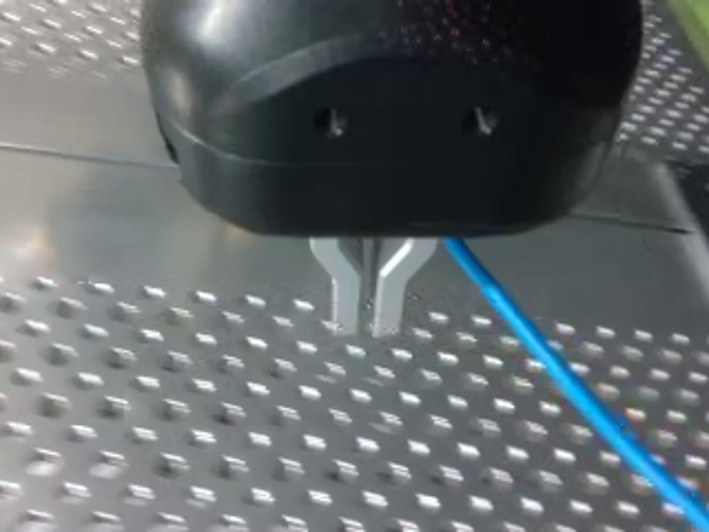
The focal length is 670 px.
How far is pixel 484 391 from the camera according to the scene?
10.86 inches

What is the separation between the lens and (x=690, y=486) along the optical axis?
0.274m

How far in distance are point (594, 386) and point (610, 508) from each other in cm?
5.3

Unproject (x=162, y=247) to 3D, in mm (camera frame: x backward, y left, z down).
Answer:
(-278, 80, -8)

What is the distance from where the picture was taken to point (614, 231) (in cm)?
35.8

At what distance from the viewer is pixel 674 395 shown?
30.1 centimetres

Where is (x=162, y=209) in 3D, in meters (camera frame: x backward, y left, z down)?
(-0.289, 0.083, -0.025)

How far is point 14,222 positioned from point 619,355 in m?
0.264

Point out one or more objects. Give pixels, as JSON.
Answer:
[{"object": "black housing", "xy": [395, 109]}]

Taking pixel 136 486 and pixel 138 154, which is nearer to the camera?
pixel 136 486

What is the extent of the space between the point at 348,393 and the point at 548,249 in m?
0.137

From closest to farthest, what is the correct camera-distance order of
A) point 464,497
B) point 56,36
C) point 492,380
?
point 464,497 → point 492,380 → point 56,36

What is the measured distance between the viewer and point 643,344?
0.315 metres

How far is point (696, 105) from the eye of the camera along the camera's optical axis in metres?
0.456

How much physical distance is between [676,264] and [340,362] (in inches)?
7.67

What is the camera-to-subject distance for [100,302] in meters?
0.254

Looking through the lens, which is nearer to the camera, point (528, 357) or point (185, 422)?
point (185, 422)

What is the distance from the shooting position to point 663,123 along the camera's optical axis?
0.433m
